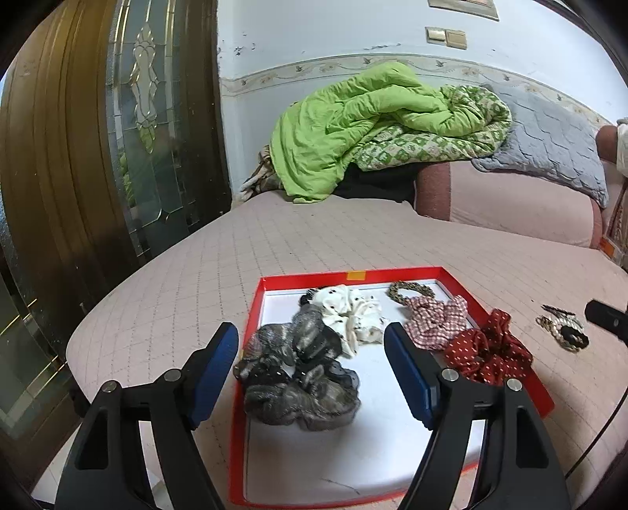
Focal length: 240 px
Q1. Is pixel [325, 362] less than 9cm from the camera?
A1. Nope.

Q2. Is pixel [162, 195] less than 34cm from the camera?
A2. Nope.

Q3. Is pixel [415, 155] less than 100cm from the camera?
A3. Yep.

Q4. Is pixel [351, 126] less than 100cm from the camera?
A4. Yep.

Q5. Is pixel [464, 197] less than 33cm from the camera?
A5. Nope.

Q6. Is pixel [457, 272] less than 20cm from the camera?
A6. Nope.

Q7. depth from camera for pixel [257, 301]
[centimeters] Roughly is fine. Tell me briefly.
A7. Measured from the camera, pixel [257, 301] is 28cm away.

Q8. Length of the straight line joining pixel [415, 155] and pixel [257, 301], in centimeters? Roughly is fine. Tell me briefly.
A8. The distance separating pixel [415, 155] and pixel [257, 301] is roughly 60cm.

